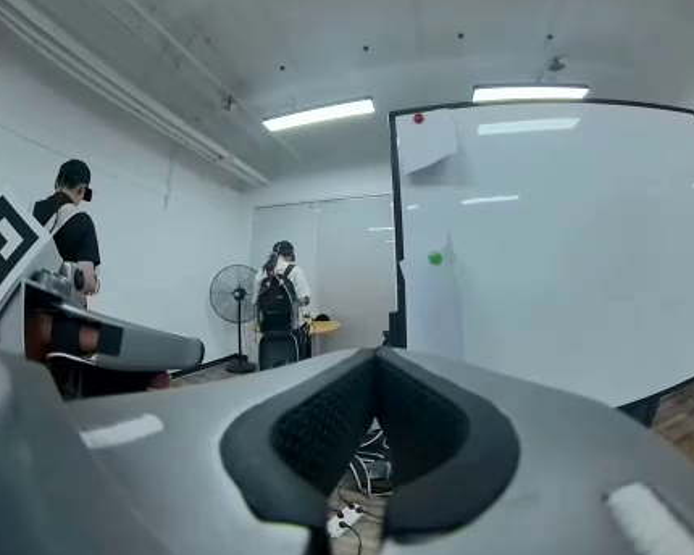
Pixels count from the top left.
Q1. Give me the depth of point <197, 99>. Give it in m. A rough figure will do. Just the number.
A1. 2.2

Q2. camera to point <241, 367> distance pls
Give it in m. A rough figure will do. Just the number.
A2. 3.1

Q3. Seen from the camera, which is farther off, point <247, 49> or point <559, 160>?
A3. point <247, 49>

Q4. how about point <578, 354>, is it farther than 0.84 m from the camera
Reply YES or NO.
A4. NO

